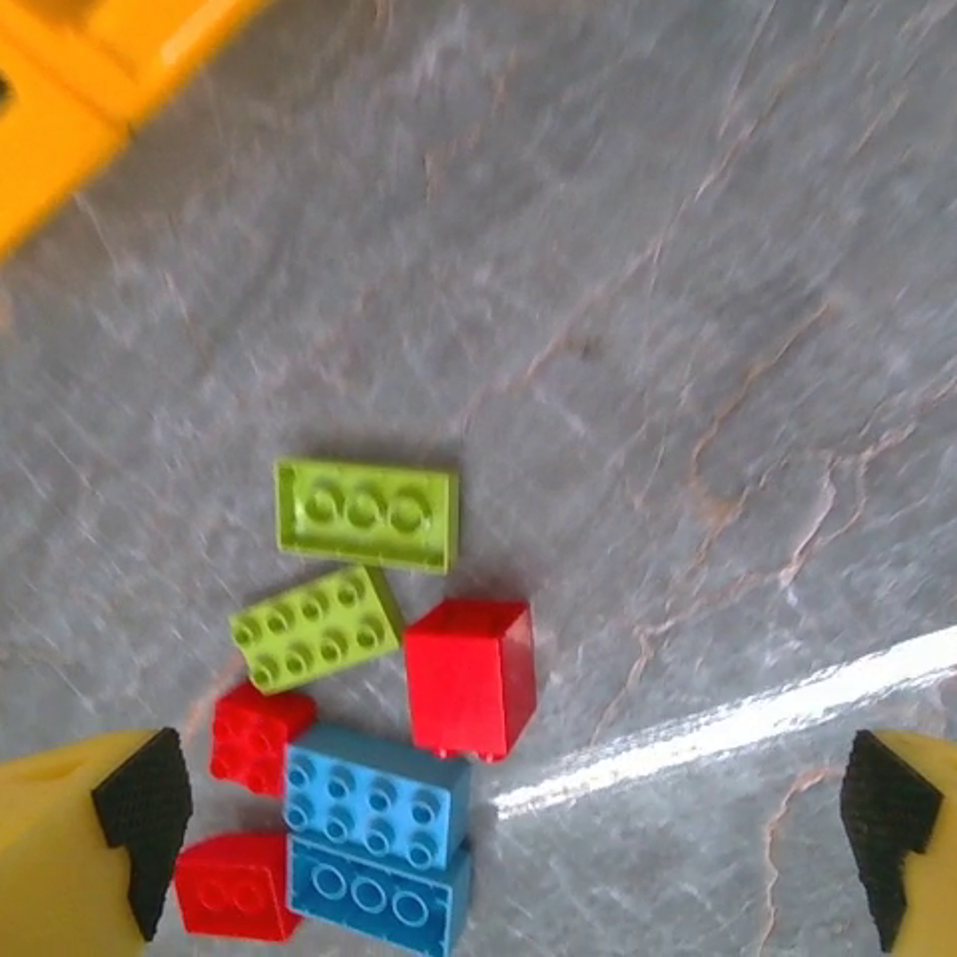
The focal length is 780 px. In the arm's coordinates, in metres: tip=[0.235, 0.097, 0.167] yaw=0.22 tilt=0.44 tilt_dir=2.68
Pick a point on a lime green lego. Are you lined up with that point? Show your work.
Lime green lego: at (389, 517)
Going straight down, the gripper lands at: (689, 502)
Error right in the image ≈ -0.094 m
Error up in the image ≈ -0.010 m
Image right, in the arm's axes = (cos(yaw), sin(yaw)) = (cos(0.22), sin(0.22)) = (0.976, 0.218)
Image up, in the arm's axes = (-sin(yaw), cos(yaw)) = (-0.218, 0.976)
Move = error right · image right + error up · image up = -0.094 · (0.976, 0.218) + (-0.010) · (-0.218, 0.976) = (-0.090, -0.030) m
New position = tip + move = (0.235, 0.097) + (-0.090, -0.030) = (0.145, 0.067) m
Length of the move = √((-0.090)² + (-0.030)²) = 0.095 m
Lined up (within 0.02 m)? 0.095 ≥ 0.02, so no
